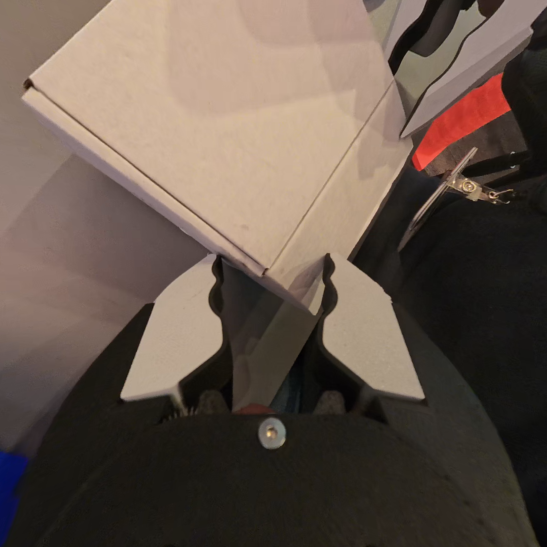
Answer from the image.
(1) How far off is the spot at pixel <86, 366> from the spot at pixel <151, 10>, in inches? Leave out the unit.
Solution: 7
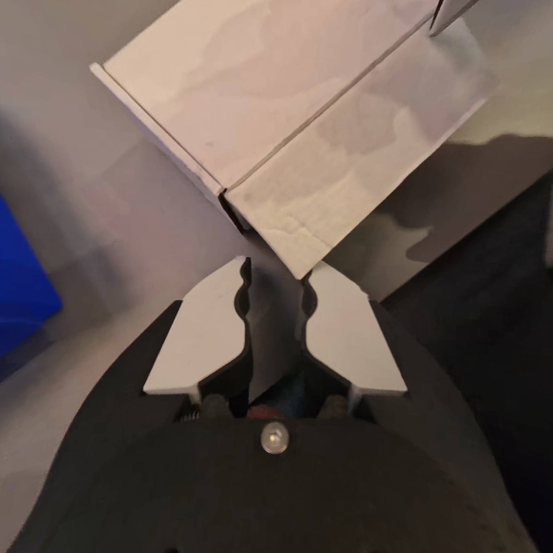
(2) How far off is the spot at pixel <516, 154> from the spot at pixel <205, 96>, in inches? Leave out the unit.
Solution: 8
